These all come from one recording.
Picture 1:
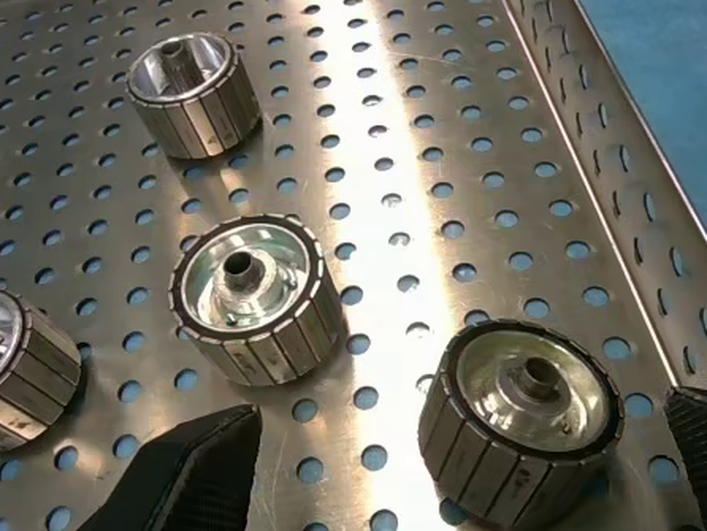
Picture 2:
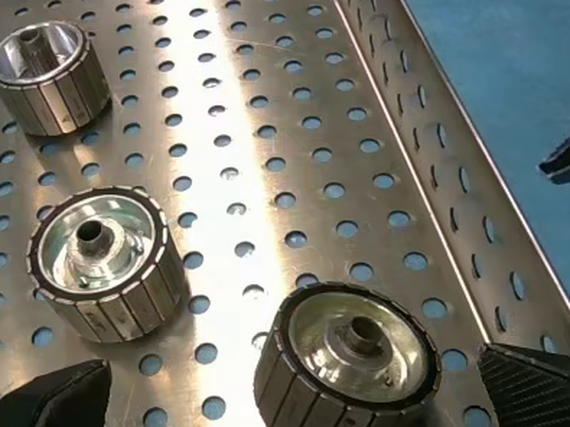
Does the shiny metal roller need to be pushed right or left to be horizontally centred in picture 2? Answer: Right.
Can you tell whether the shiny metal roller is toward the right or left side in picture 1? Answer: Left.
